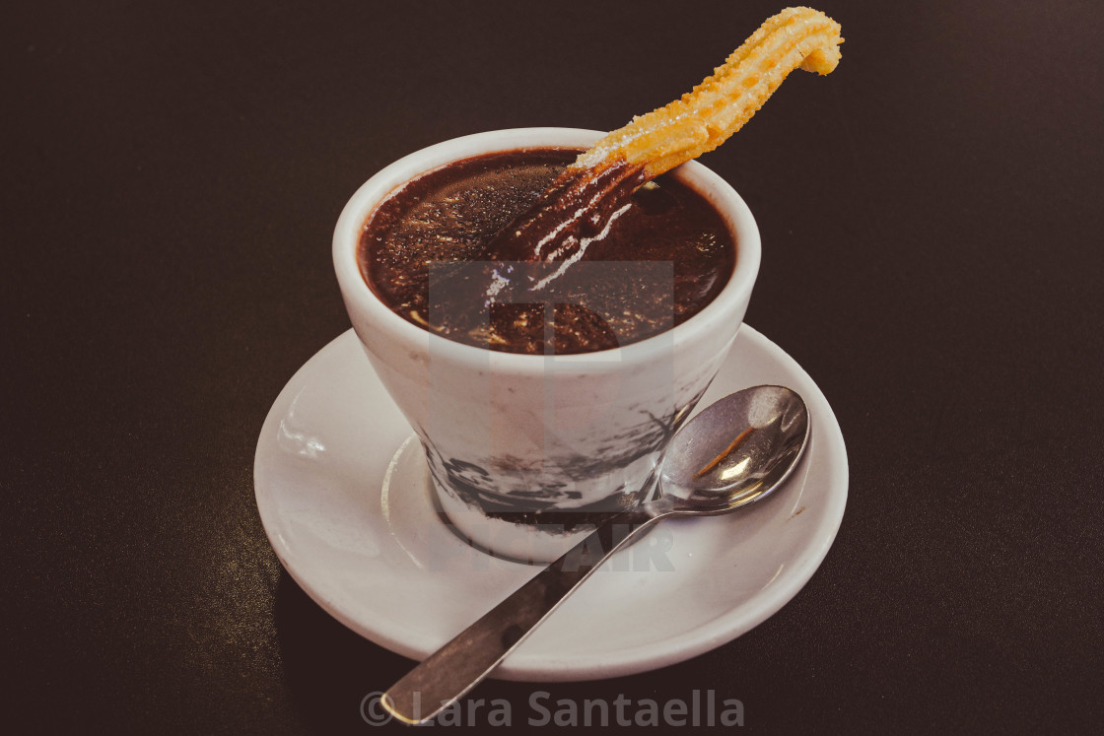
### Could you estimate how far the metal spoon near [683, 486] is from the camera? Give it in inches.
Around 12.2 in

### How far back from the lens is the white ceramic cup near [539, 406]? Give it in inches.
Around 10.1 in

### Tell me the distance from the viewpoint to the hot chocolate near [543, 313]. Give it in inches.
Around 10.6 in

